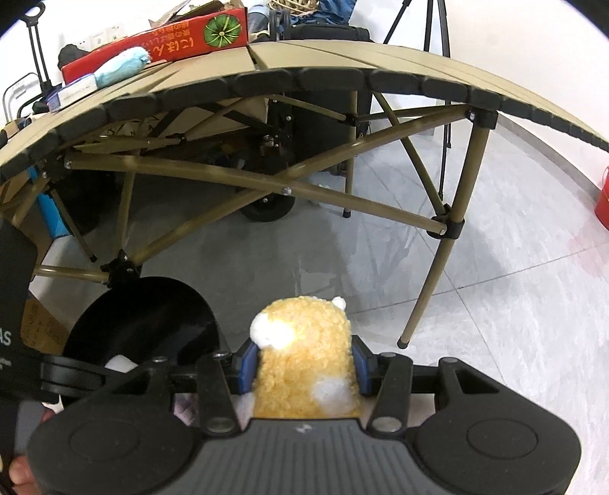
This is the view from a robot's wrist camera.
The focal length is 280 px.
The range from the camera to pixel (313, 59) is 123 mm.
The range from the camera to pixel (328, 390) is 102 mm.
The range from the camera to pixel (334, 484) is 40 mm.
The range from the camera to the folding table at pixel (342, 64) is 108 mm.
The range from the camera to pixel (228, 63) is 137 mm.
The range from the camera to pixel (422, 239) is 753 mm.
